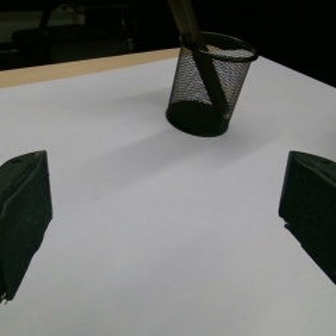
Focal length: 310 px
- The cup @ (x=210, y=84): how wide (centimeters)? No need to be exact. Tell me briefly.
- To grasp the cup @ (x=210, y=84), the gripper must open about 7 cm.
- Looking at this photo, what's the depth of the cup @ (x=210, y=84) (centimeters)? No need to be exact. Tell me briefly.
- In this image, the depth of the cup @ (x=210, y=84) is roughly 33 cm.
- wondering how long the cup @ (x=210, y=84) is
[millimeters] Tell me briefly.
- Measured along its longest side, the cup @ (x=210, y=84) is about 129 mm.
